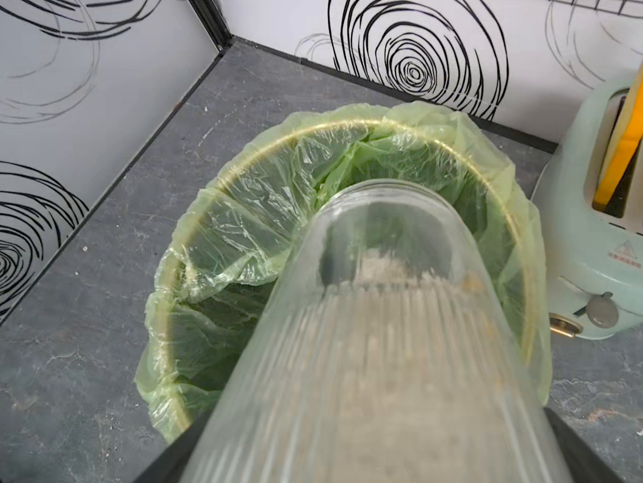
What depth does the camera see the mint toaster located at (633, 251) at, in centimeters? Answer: 25 cm
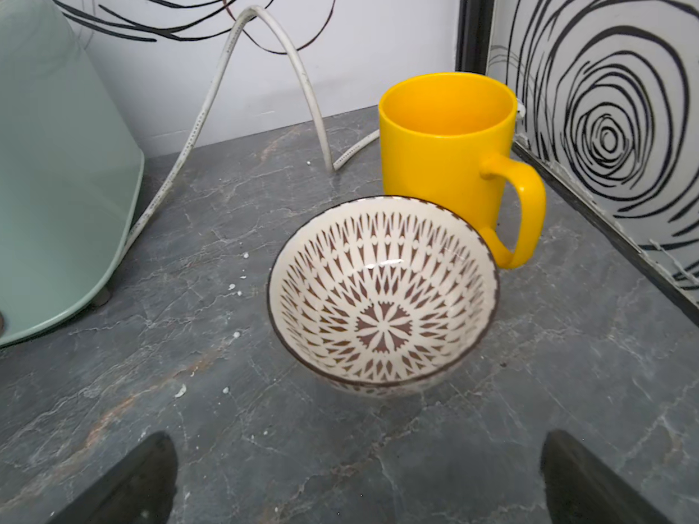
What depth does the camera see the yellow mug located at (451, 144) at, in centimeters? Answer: 19 cm
